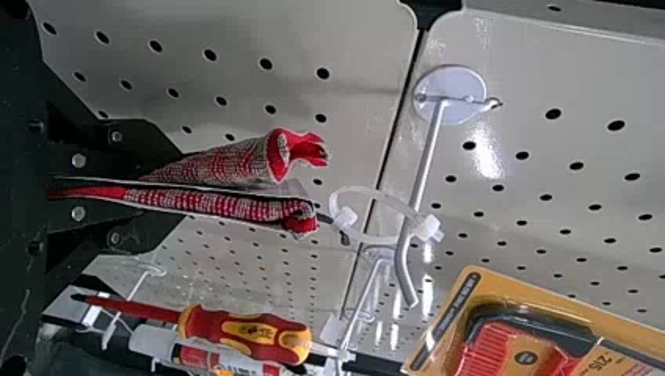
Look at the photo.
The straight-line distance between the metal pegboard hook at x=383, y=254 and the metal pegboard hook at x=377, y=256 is 0.7cm.
